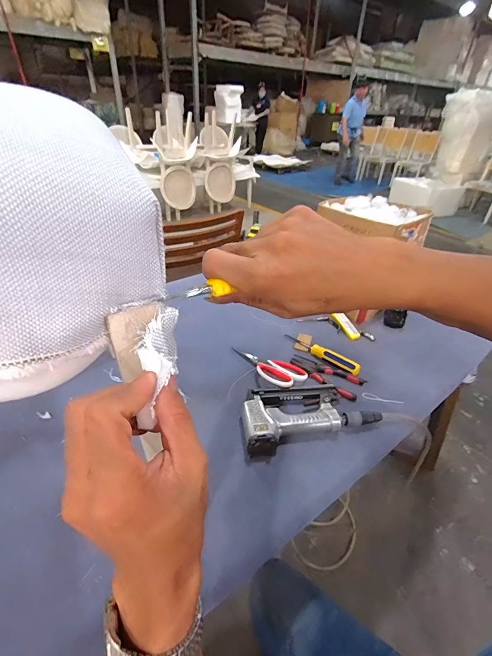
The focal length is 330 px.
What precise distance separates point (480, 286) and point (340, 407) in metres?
0.416

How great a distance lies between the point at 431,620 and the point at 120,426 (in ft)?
4.144

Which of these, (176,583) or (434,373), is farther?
(434,373)

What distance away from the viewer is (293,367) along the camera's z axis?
71.2 centimetres

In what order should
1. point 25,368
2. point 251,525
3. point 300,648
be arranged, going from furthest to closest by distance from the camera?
point 300,648
point 251,525
point 25,368

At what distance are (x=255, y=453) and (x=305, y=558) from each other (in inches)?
30.82

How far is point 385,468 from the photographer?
1.296m

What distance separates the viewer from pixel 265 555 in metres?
0.452

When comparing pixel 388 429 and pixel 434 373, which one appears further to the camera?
pixel 434 373

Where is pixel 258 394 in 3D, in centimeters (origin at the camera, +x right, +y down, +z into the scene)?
(2.4, 12.7, 62.3)

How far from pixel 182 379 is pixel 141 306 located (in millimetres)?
461

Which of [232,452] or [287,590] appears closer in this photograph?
[232,452]

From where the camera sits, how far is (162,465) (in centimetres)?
18.6

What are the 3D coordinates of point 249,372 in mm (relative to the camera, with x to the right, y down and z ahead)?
(9, 96, 700)

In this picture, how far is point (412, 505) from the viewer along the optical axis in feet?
4.020

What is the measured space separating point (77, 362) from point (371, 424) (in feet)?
1.762

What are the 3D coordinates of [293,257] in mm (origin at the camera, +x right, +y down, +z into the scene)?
(33, -49, 225)

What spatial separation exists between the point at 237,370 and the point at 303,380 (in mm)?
142

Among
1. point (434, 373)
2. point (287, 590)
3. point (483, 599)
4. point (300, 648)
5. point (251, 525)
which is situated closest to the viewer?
point (251, 525)

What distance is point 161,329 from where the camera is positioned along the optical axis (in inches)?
8.91

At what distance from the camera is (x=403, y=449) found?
1374mm

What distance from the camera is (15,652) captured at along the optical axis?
0.361m

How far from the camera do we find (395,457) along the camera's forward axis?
53.06 inches
